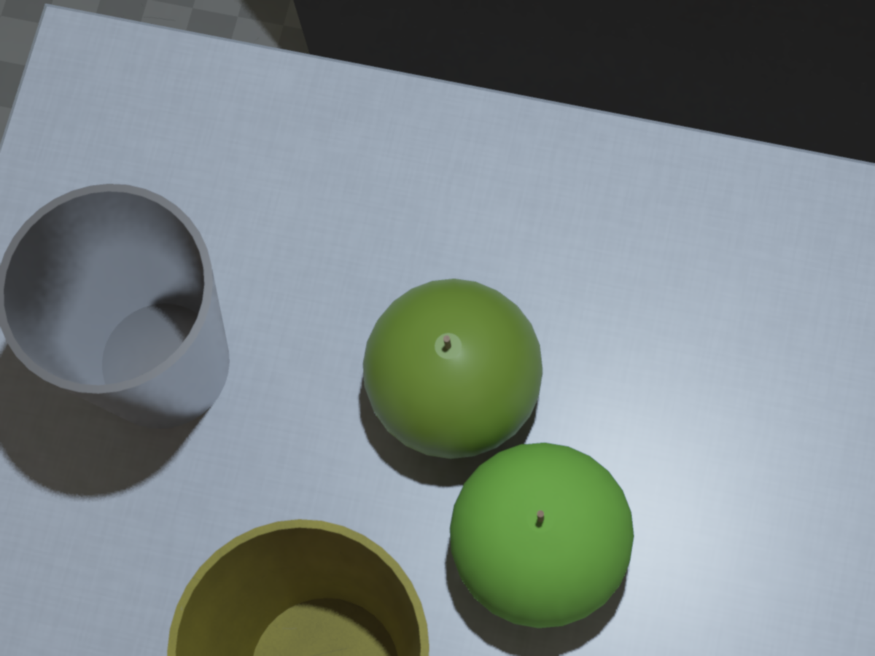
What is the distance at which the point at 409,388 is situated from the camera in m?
0.695

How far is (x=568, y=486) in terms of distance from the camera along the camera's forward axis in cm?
67.9

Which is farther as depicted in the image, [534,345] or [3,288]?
[534,345]

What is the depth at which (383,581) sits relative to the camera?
676mm

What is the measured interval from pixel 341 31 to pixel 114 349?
621 mm

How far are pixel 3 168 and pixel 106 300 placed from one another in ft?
0.296

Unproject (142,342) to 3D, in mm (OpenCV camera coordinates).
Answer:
(-121, 6, 764)

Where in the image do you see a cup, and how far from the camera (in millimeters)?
(117,305), 756 millimeters

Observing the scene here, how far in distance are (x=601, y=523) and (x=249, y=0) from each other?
36.29 inches

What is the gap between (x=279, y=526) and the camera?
0.659 m

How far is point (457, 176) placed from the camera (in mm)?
780

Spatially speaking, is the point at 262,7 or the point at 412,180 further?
the point at 262,7

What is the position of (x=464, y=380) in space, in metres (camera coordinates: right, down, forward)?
(0.010, 0.019, 0.691)

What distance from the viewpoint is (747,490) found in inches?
28.97

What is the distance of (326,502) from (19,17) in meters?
0.888

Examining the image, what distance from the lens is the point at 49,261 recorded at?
27.45 inches

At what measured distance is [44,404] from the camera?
2.506 feet

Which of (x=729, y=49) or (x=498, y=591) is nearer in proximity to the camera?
(x=498, y=591)
